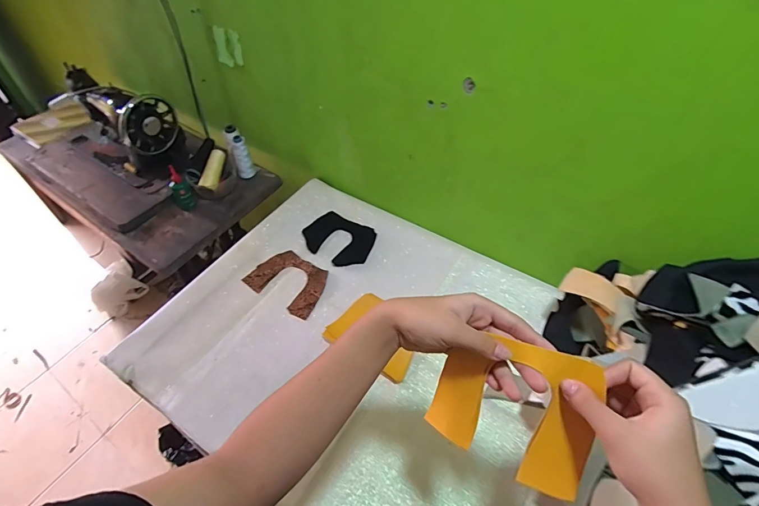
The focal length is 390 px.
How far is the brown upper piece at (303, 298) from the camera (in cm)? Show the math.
Opposite edges: (259, 264), (318, 301)
Physical size ≈ 14.3 cm
Size in pixels = √((318 − 259)² + (301 − 264)²) = 70 px
Distance from the camera = focal length × physical size / size in pixels = 390 × 14.3 / 70 = 79.7 cm
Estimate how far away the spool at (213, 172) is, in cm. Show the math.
Opposite edges: (222, 150), (206, 188)
Physical size ≈ 10.4 cm
Size in pixels = √((222 − 206)² + (188 − 150)²) = 41 px
Distance from the camera = focal length × physical size / size in pixels = 390 × 10.4 / 41 = 98.9 cm
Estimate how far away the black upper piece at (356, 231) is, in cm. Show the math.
Opposite edges: (302, 230), (367, 258)
Physical size ≈ 15.8 cm
Size in pixels = √((367 − 302)² + (258 − 230)²) = 71 px
Distance from the camera = focal length × physical size / size in pixels = 390 × 15.8 / 71 = 86.8 cm
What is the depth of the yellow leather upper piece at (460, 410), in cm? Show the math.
Opposite edges: (436, 386), (594, 439)
Physical size ≈ 14.7 cm
Size in pixels = √((594 − 436)² + (439 − 386)²) = 167 px
Distance from the camera = focal length × physical size / size in pixels = 390 × 14.7 / 167 = 34.3 cm
